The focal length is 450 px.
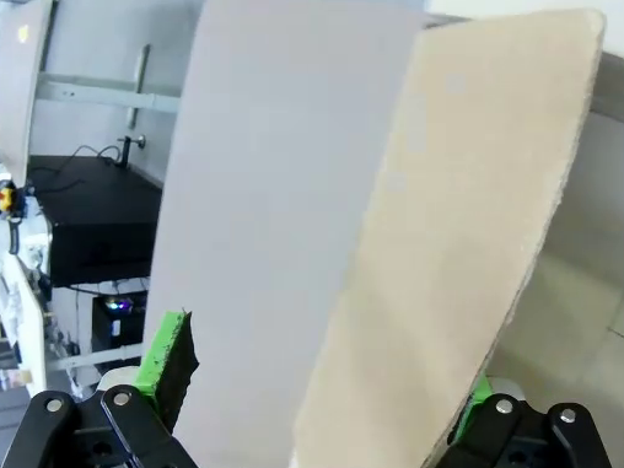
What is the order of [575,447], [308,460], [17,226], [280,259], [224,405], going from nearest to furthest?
[575,447] < [308,460] < [280,259] < [224,405] < [17,226]

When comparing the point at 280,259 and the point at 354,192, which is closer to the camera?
the point at 354,192

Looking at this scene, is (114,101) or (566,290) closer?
(566,290)

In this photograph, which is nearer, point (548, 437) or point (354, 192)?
point (548, 437)

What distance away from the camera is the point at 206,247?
19.21 inches

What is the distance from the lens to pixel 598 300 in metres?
0.23

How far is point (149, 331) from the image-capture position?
60.0 cm

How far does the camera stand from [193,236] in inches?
19.83

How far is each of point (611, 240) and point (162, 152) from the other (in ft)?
7.17

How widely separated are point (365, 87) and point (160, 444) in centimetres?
30.7

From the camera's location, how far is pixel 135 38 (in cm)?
234.7

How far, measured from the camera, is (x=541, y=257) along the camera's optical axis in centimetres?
25.3

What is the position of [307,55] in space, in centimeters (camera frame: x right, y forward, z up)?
(-0.3, 37.1, 15.7)

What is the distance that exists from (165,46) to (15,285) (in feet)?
4.66

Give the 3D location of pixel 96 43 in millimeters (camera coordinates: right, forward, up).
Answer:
(-1549, 2747, 1373)

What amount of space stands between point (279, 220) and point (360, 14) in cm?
19.6

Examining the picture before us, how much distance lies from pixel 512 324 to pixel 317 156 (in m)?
0.21

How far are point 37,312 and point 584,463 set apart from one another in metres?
1.66

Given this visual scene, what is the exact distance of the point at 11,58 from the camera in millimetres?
1282

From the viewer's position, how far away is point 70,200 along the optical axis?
59.97 inches

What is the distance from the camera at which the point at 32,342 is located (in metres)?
1.42

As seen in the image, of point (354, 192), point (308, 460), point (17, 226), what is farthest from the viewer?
point (17, 226)

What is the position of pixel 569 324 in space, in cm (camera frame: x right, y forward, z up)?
(16.0, 24.1, -5.7)
